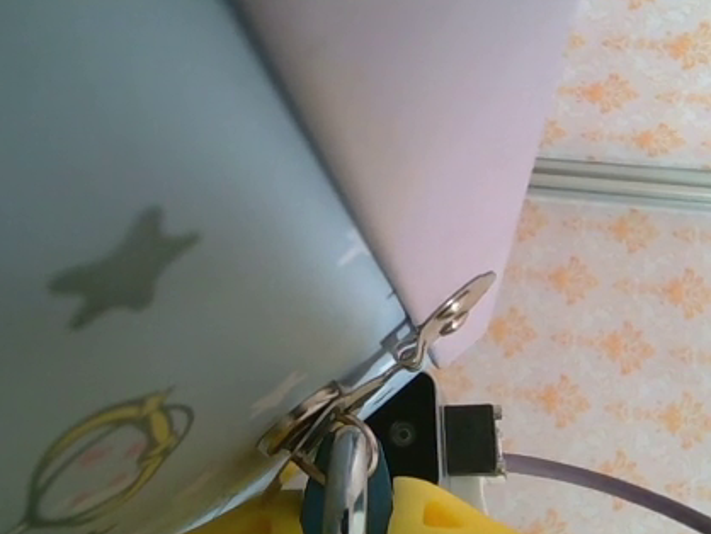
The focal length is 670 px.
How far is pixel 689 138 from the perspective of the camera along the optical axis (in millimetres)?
733

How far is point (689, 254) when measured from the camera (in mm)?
766

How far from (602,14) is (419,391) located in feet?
1.658

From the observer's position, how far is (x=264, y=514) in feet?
0.269

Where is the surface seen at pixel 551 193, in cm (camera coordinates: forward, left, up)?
(81.3, -23.6, 8.9)

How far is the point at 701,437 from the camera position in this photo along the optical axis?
68.6 cm

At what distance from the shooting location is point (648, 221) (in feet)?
2.586

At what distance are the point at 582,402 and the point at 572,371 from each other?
0.114 feet

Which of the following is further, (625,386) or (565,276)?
(565,276)

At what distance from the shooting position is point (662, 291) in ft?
2.472

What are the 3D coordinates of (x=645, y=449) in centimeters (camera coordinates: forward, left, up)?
(69.0, -29.8, -18.8)

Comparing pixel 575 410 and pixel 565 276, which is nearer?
pixel 575 410

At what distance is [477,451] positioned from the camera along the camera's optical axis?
0.725ft

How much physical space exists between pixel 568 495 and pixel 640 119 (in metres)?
0.400

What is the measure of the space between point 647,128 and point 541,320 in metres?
0.236

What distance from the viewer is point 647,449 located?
68.9 centimetres

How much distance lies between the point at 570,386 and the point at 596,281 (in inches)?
5.04

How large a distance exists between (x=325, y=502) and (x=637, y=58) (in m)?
0.668

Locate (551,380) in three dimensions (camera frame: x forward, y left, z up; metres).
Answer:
(0.734, -0.214, -0.124)

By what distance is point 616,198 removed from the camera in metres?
0.798
